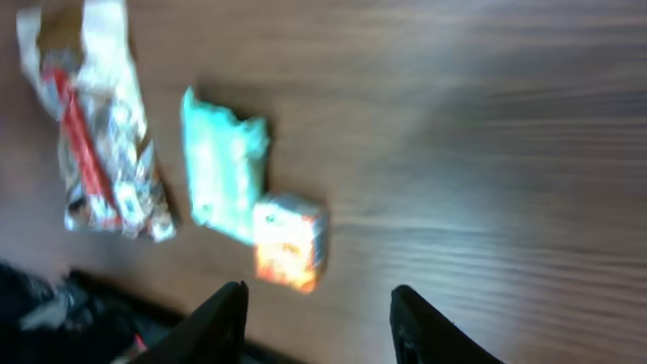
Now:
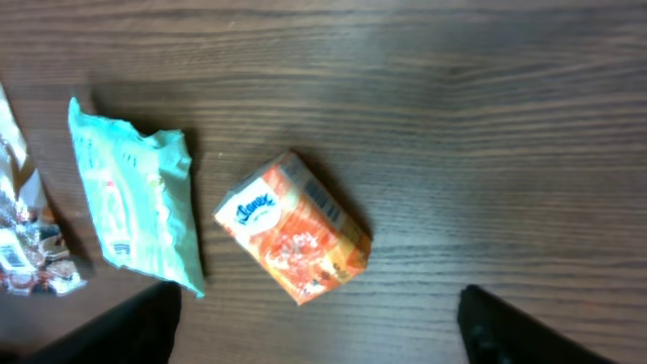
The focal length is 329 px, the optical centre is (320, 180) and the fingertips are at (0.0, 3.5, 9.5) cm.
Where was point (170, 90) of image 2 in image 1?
[260, 86]
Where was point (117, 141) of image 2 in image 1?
[217, 126]
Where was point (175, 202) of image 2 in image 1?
[252, 175]
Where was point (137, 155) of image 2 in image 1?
[230, 138]
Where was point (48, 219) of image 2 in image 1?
[155, 178]
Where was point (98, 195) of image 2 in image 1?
[197, 164]
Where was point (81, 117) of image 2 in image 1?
[194, 105]
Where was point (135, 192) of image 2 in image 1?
[224, 166]
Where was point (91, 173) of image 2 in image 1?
[195, 146]
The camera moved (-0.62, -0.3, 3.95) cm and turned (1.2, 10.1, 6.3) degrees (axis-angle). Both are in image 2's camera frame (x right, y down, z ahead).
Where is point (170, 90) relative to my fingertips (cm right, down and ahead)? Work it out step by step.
Same point in image 1: (260, 86)
Lens distortion: small
Without the rotation = (260, 86) rotated by (-1.2, -10.1, -6.3) degrees = (188, 99)
Parallax in x = 188 - 170 = 18 px
Pixels from centre = 188 - 320 = -132 px
Depth = (focal length * move right - pixels from centre * move ahead) / parallax = (329 * (-0.62) - (-132) * 3.95) / 18 = (-203.98 - (-521.4)) / 18 = 317.42 / 18 = 17.6 cm
Right of the camera = (x - centre x) * depth / focal length = (170 - 320) * 17.6 / 329 = -8.0 cm
Down from the camera = (y - centre y) * depth / focal length = (90 - 180) * 17.6 / 329 = -4.8 cm
Offset = (right, down, depth) - fingertips = (-8.0, -4.8, 17.6) - (0.0, 3.5, 9.5) = (-8.0, -8.3, 8.1) cm
Between the fingers? no
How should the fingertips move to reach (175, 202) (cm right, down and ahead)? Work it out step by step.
Same point in image 1: (252, 175)
Lens distortion: small, but there's too little parallax to triangulate reliably
Depth by eye ~ 18.6 cm
Right of the camera = (x - centre x) * depth / focal length = (175 - 320) * 18.6 / 329 = -8.2 cm
Down from the camera = (y - centre y) * depth / focal length = (202 - 180) * 18.6 / 329 = 1.2 cm
Offset = (right, down, depth) - fingertips = (-8.2, 1.2, 18.6) - (0.0, 3.5, 9.5) = (-8.2, -2.3, 9.1) cm
Between the fingers? no
